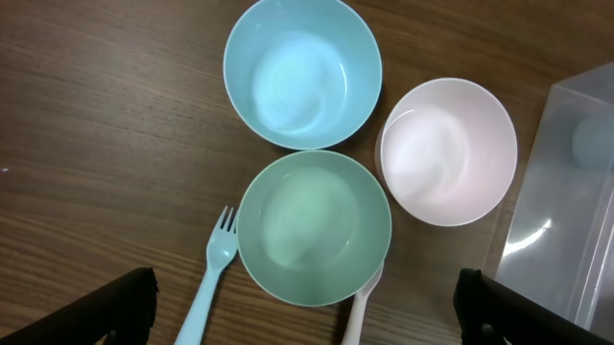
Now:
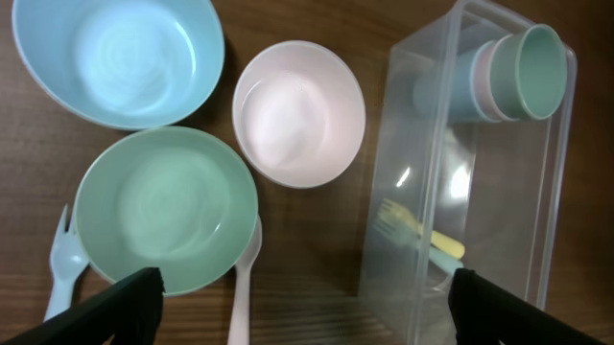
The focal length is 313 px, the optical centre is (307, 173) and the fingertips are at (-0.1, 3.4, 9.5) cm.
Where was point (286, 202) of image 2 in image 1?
[411, 236]
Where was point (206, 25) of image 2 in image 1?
[368, 60]
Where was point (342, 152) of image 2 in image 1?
[483, 194]
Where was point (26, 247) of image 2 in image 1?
[191, 235]
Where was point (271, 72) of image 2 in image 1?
[418, 106]
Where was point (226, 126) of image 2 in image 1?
[367, 153]
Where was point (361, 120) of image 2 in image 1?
[511, 161]
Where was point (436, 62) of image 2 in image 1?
[610, 104]
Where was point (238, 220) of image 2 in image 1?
[368, 244]
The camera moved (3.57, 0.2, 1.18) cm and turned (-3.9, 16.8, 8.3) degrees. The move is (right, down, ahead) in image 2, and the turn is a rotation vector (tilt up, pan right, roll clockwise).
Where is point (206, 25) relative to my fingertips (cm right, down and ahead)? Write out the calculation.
Match in image 1: (368, 60)
Lens distortion: small
With the camera's turn undone = (368, 60) rotated by (3.9, -16.8, -8.3) degrees = (257, 35)
Disparity in x = 257 - 206 = 51 px
Pixels from centre = 257 - 307 = -50 px
Depth = (focal length × move right - pixels from centre × move ahead) / disparity = (313 × 3.57 - (-50) × 1.18) / 51 = (1117.41 - (-59)) / 51 = 1176.41 / 51 = 23.1 cm
Right of the camera = (x - centre x) × depth / focal length = (206 - 307) × 23.1 / 313 = -7.5 cm
Down from the camera = (y - centre y) × depth / focal length = (25 - 173) × 23.1 / 313 = -10.9 cm
Offset = (right, down, depth) - fingertips = (-7.5, -10.9, 23.1) - (-0.1, 3.4, 9.5) = (-7.4, -14.3, 13.6) cm
Between the fingers? no
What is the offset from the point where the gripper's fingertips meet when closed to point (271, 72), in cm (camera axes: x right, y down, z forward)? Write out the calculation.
Match in image 1: (418, 106)
Lens distortion: small
With the camera's turn undone = (418, 106) rotated by (3.9, -16.8, -8.3) degrees = (311, 79)
Disparity in x = 311 - 271 = 40 px
Pixels from centre = 311 - 307 = 4 px
Depth = (focal length × move right - pixels from centre × move ahead) / disparity = (313 × 3.57 - 4 × 1.18) / 40 = (1117.41 - 4.72) / 40 = 1112.69 / 40 = 27.8 cm
Right of the camera = (x - centre x) × depth / focal length = (271 - 307) × 27.8 / 313 = -3.2 cm
Down from the camera = (y - centre y) × depth / focal length = (72 - 173) × 27.8 / 313 = -9.0 cm
Offset = (right, down, depth) - fingertips = (-3.2, -9.0, 27.8) - (-0.1, 3.4, 9.5) = (-3.1, -12.4, 18.3) cm
Between the fingers? no
